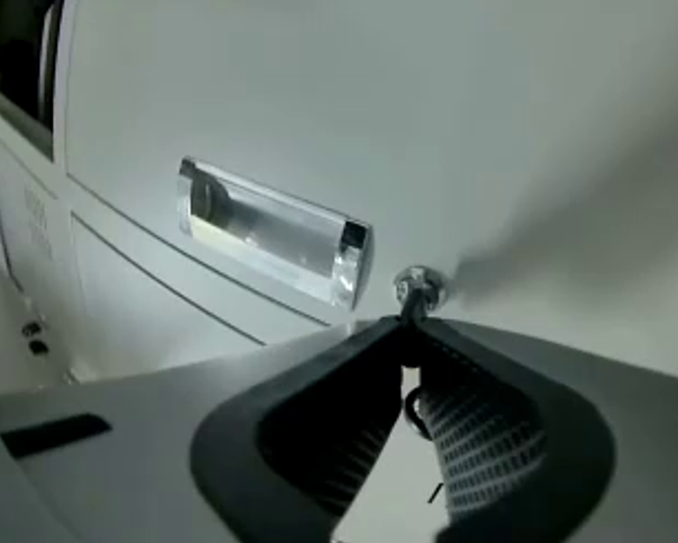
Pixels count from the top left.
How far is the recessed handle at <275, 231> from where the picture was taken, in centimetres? It's roughly 15.5 centimetres from the lens.
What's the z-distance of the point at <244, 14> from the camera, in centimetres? That's 11.7 centimetres.
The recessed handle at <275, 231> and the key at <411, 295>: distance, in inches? About 2.6 inches apart.
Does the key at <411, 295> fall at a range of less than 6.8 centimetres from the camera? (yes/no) no
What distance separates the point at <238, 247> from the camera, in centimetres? Somewhere near 17.0 centimetres.
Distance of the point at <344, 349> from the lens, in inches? Roughly 3.9 inches.
